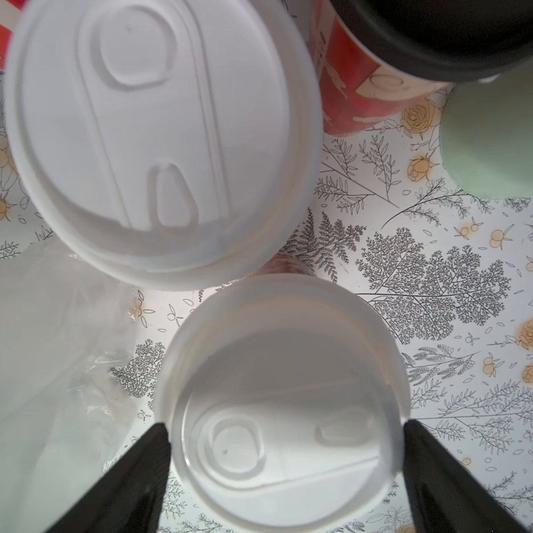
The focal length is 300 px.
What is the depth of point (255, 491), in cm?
9.5
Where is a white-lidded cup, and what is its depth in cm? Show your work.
Pixel: (163, 102)
Edge pixels: (9, 144), (320, 144)
Span in pixels = 320 − 9 = 311 px
True span ≈ 8.1 cm
Depth = focal length × true span / span in pixels = 300 × 8.1 / 311 = 7.8 cm
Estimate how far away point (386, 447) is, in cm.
8.9
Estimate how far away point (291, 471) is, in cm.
9.2
